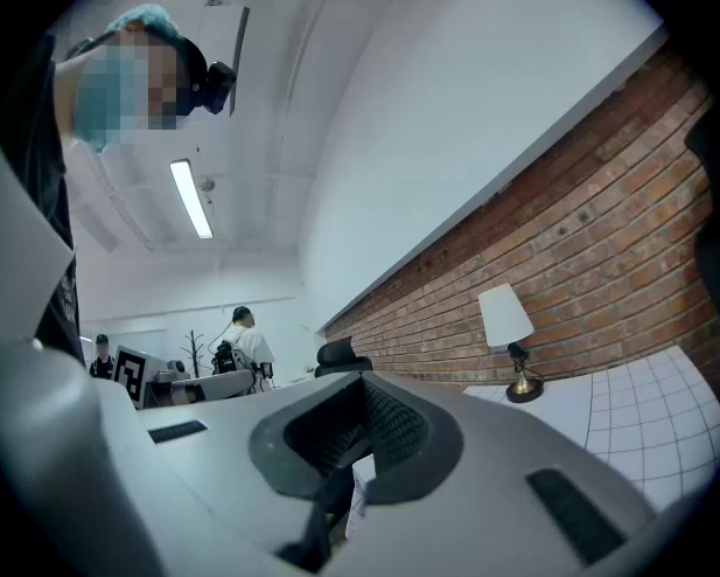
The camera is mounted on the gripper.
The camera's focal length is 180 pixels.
Given pixel (320, 194) and pixel (331, 353), the farther one from the lens is pixel (320, 194).
Between pixel (334, 243) and pixel (239, 204), the object deeper in the scene is pixel (239, 204).
The direct distance between pixel (474, 257) and pixel (320, 194) works out to 1.81 meters.
The camera sees pixel (205, 283) at a depth of 2.55 meters.
In this photo, of pixel (474, 257) and pixel (514, 339), the more distant one is pixel (474, 257).
